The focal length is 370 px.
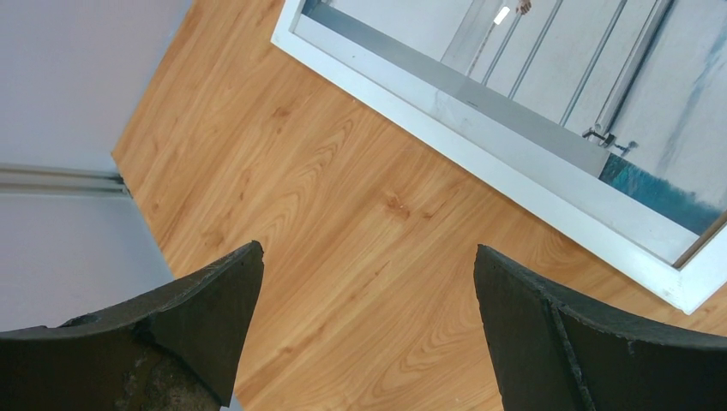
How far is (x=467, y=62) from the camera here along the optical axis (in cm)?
31.0

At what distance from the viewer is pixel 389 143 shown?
1.165 ft

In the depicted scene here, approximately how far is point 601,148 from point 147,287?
0.587 metres

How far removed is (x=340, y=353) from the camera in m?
0.381

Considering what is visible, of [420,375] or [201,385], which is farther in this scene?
[420,375]

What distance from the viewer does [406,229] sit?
1.133 feet

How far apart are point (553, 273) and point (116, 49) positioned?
591 millimetres

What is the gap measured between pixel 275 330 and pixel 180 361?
364 millimetres

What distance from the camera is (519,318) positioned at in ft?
0.341

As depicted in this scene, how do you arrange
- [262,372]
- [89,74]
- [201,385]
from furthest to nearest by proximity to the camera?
[89,74]
[262,372]
[201,385]

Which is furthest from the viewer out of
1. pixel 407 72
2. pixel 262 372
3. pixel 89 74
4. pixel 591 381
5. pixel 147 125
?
pixel 147 125

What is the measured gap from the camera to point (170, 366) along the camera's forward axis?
7.9cm

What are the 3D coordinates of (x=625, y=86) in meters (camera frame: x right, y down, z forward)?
(0.180, -0.087, 0.259)

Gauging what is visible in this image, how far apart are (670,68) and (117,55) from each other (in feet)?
2.019

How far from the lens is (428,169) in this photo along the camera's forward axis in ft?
1.100

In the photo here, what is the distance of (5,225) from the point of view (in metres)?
0.477

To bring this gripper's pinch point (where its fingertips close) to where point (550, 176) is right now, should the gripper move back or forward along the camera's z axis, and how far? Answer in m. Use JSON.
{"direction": "forward", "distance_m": 0.134}

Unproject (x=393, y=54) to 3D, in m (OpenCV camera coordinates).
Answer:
(0.022, -0.144, 0.344)

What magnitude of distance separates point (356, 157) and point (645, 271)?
0.836 ft

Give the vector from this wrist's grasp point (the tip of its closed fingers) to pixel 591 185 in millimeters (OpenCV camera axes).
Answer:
(164, -35, 121)

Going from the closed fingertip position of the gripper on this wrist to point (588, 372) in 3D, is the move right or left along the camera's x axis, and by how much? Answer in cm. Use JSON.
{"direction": "right", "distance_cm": 4.4}

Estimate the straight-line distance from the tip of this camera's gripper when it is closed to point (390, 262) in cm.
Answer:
20.8

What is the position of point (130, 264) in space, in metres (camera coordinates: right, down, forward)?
(-0.360, 0.083, 0.551)

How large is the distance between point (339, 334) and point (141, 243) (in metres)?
0.400

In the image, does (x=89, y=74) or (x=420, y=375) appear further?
(x=89, y=74)

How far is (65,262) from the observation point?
1.611ft

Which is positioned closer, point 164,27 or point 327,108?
point 327,108
